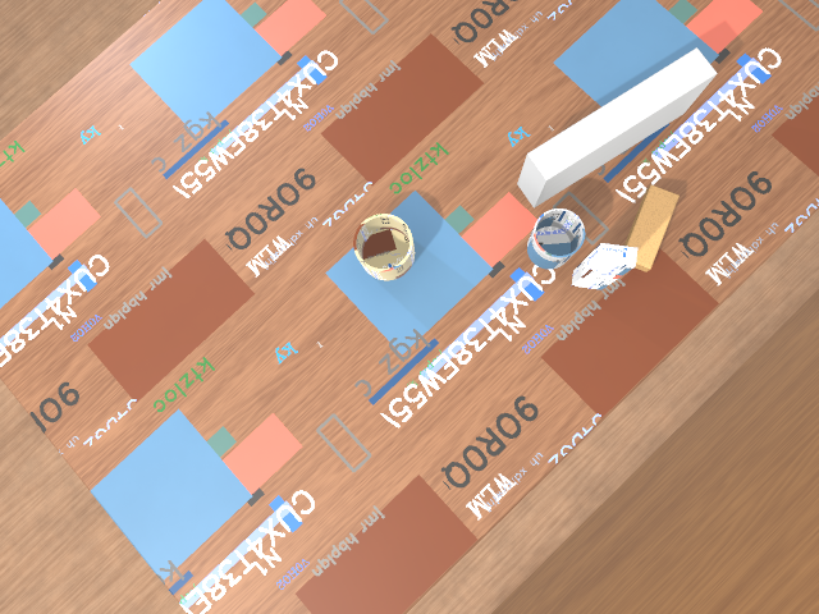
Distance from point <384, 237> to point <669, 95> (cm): 25
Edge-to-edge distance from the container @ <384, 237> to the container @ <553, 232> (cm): 10
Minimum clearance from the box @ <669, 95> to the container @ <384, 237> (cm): 10
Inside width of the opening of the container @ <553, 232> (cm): 4
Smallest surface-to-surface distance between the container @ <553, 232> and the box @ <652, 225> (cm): 4
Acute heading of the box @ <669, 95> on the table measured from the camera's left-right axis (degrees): 32
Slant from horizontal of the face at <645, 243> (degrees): 0
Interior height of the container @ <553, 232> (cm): 4
